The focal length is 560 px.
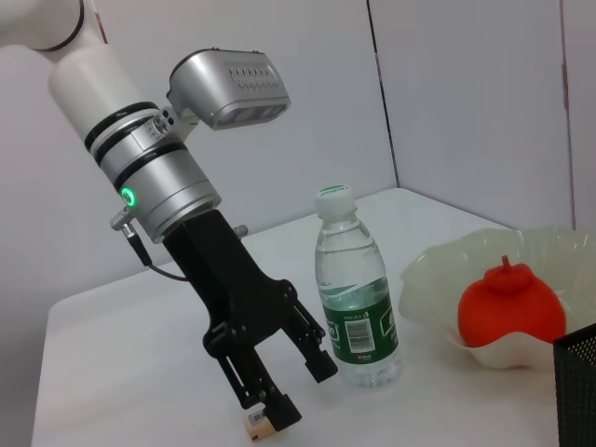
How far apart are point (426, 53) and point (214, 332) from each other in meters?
0.554

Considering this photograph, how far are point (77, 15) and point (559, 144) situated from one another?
1.583 ft

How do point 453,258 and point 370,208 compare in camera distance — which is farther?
point 370,208

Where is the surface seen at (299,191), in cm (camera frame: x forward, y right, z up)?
(93.8, -0.9, 5.6)

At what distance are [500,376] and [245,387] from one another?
8.79 inches

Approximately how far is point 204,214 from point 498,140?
44.6 centimetres

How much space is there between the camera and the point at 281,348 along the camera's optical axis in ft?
1.923

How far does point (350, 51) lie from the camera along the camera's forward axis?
89.4 cm

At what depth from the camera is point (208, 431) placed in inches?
19.25

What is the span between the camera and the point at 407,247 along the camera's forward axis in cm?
75.3

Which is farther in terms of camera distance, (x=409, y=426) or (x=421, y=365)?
(x=421, y=365)

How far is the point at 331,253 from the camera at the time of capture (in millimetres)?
464

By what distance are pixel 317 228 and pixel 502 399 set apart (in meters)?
0.480

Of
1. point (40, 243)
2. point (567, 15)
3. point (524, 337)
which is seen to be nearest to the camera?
point (524, 337)

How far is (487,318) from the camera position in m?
0.477

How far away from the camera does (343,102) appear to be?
3.003ft

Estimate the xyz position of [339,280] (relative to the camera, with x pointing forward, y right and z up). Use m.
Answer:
(0.463, 0.029, -0.046)

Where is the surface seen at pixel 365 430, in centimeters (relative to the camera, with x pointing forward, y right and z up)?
(44.9, 4.8, -16.3)

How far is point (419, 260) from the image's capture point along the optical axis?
576 millimetres

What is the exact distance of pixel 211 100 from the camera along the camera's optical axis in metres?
0.366

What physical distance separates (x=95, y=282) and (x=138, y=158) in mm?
549

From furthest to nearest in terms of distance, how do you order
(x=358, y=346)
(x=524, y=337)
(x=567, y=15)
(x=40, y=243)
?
(x=40, y=243), (x=567, y=15), (x=358, y=346), (x=524, y=337)
